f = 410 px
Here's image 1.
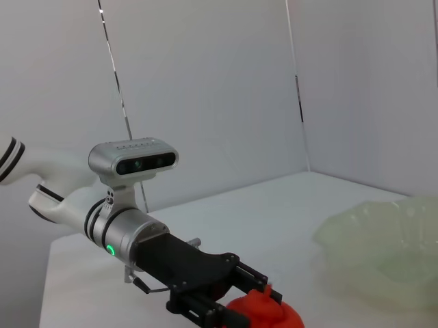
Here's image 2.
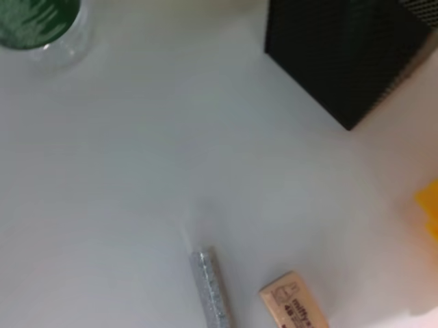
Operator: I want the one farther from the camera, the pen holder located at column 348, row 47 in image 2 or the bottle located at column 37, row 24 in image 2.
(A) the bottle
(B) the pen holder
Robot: (A) the bottle
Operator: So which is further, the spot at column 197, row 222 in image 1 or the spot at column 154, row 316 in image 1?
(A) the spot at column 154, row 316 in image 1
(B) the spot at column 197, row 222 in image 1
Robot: (B) the spot at column 197, row 222 in image 1
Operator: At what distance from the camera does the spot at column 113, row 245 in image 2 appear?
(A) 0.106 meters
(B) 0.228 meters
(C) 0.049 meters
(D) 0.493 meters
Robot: (B) 0.228 meters
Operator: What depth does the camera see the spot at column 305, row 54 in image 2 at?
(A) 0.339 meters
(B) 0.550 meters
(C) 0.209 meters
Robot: (C) 0.209 meters
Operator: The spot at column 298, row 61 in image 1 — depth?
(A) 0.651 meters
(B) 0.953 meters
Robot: (B) 0.953 meters
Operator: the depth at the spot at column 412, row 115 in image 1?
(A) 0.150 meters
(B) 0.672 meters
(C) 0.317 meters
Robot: (B) 0.672 meters
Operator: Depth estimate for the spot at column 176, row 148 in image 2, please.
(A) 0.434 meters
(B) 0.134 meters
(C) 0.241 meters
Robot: (C) 0.241 meters
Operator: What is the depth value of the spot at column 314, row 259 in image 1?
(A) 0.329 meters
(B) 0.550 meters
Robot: (B) 0.550 meters
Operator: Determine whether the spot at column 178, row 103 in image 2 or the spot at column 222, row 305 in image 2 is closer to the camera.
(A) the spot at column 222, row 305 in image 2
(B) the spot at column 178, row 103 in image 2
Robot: (A) the spot at column 222, row 305 in image 2
